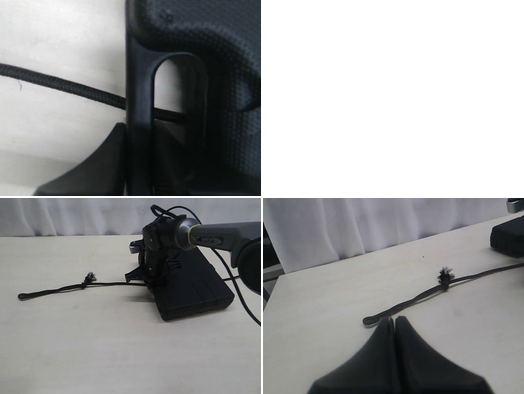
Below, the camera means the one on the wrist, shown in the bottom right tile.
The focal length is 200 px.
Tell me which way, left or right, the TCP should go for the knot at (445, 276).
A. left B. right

B

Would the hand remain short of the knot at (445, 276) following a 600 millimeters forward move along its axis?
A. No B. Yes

A

